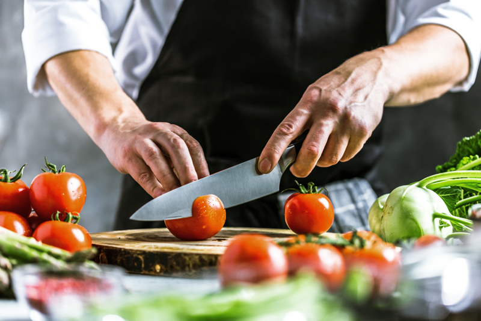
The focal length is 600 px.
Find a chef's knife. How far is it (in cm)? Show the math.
Location: (220, 186)
Edges: (130, 218), (295, 159)
Apparent span = sqrt((295 - 130)^2 + (218 - 159)^2) = 175 px
Real span: about 24.7 cm
Depth = focal length * real span / apparent span = 600 * 24.7 / 175 = 84.7 cm
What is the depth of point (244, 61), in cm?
105.3
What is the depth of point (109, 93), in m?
0.919
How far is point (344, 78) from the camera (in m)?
0.895
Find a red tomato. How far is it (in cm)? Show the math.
Location: (252, 261)
Edges: (219, 264), (286, 256)
Apparent span = sqrt((286 - 219)^2 + (264 - 256)^2) = 67 px
Real span: about 5.8 cm
Depth = focal length * real span / apparent span = 600 * 5.8 / 67 = 51.9 cm
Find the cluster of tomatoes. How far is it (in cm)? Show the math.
Location: (310, 250)
Edges: (227, 247), (398, 252)
Apparent span = sqrt((398 - 227)^2 + (252 - 247)^2) = 171 px
Real span: about 15.2 cm
Depth = focal length * real span / apparent span = 600 * 15.2 / 171 = 53.3 cm
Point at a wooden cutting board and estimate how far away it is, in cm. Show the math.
Location: (167, 249)
Edges: (97, 255), (293, 235)
Apparent span = sqrt((293 - 97)^2 + (255 - 235)^2) = 197 px
Real span: about 23.7 cm
Depth = focal length * real span / apparent span = 600 * 23.7 / 197 = 72.2 cm
